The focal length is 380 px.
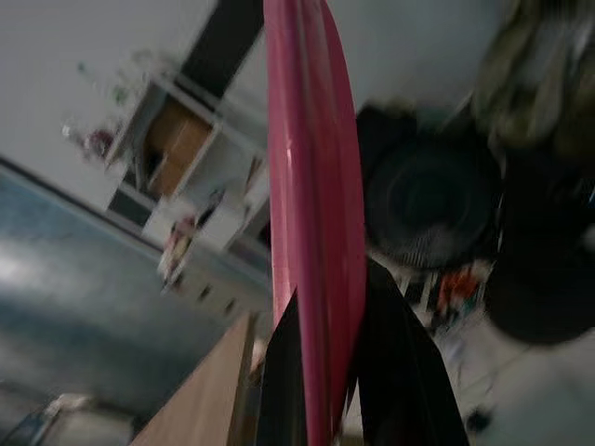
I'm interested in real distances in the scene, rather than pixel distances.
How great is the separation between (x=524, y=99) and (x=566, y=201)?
0.889 feet

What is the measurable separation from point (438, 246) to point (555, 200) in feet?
0.980

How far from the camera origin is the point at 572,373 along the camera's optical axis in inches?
31.48

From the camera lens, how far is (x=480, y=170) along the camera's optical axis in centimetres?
90.5

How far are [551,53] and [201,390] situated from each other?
46.00 inches

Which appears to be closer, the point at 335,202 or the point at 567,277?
the point at 335,202

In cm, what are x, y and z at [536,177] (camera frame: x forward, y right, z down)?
(92.2, 58.8, -10.2)

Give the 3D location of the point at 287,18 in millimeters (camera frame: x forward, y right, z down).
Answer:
(72, -2, -38)

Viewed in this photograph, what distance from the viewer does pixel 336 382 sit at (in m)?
0.063

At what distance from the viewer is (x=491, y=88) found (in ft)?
3.300

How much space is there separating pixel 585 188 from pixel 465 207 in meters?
0.289

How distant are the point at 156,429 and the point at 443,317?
78.4cm

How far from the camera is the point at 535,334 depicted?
855 millimetres

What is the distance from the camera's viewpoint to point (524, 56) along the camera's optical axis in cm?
99.7

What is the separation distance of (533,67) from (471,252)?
500mm

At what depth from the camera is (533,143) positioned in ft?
2.961

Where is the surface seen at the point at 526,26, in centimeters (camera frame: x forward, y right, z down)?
(101.5, 61.9, -52.0)

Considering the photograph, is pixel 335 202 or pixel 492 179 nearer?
pixel 335 202

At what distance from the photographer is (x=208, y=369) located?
844mm

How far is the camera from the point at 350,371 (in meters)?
0.074
